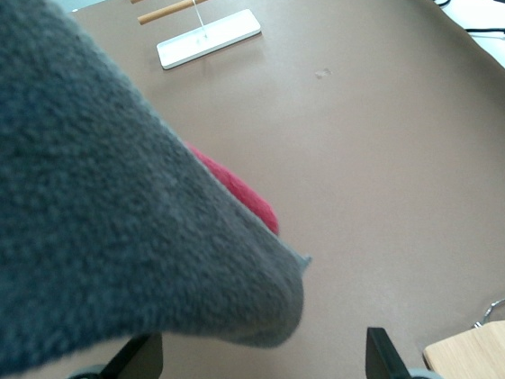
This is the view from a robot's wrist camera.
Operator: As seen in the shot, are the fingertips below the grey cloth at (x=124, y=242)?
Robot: yes
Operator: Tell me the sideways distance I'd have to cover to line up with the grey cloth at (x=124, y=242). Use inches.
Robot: left 1.3 inches
